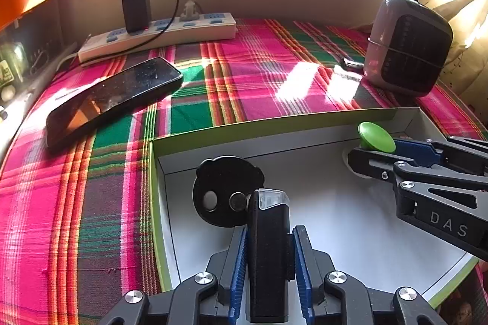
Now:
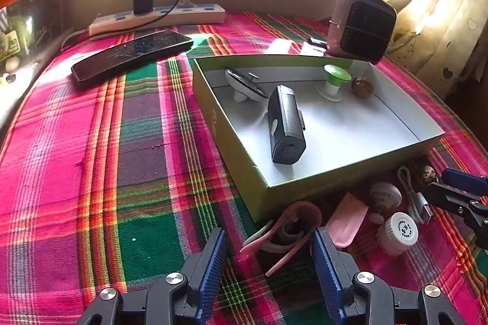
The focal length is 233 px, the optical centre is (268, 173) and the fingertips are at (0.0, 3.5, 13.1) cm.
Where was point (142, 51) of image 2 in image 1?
[117, 98]
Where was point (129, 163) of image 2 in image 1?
[87, 287]
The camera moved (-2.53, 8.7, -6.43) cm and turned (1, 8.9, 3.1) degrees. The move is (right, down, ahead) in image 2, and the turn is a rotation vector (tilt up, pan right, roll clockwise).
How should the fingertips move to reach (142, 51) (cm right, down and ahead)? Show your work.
Match in image 1: (117, 98)
Lens distortion: large, but it mostly cancels out here
Corrected for the turn = (117, 98) rotated by (-1, -8.9, -3.1) degrees = (56, 104)
Shift in x = 56 − 142 = -86 px
Pixels from centre = 56 − 268 = -212 px
Depth = (focal length × move right − pixels from centre × move ahead) ÷ shift = (233 × (-2.53) − (-212) × (-6.43)) ÷ (-86) = (-589.49 − 1363.16) ÷ (-86) = -1952.65 ÷ (-86) = 22.7 cm
Right of the camera ≈ -15.5 cm
Down from the camera ≈ -15.0 cm
From the fingertips = (right, down, depth) − fingertips = (-15.5, -15.0, 22.7) − (0.0, 3.5, 13.1) = (-15.5, -18.5, 9.6) cm
Would the fingertips close on that exact spot? no
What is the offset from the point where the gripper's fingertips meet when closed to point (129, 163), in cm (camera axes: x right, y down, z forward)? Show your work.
Match in image 1: (87, 287)
Lens distortion: too large to triangulate
Estimated depth ≈ 14.4 cm
Right of the camera ≈ -9.8 cm
Down from the camera ≈ -0.8 cm
From the fingertips = (right, down, depth) − fingertips = (-9.8, -0.8, 14.4) − (0.0, 3.5, 13.1) = (-9.8, -4.3, 1.3) cm
Would the fingertips close on that exact spot? no
